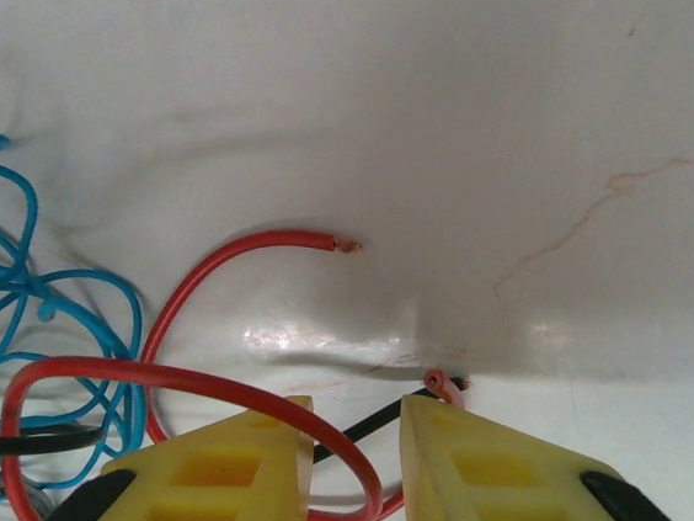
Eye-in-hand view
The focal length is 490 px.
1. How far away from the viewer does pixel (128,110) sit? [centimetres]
about 9.7 centimetres
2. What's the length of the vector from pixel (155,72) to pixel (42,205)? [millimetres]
about 45 millimetres
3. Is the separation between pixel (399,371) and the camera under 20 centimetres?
yes
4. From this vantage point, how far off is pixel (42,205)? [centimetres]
about 11.1 centimetres
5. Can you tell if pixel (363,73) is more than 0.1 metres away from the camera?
no
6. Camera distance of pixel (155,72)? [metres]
about 0.092 metres
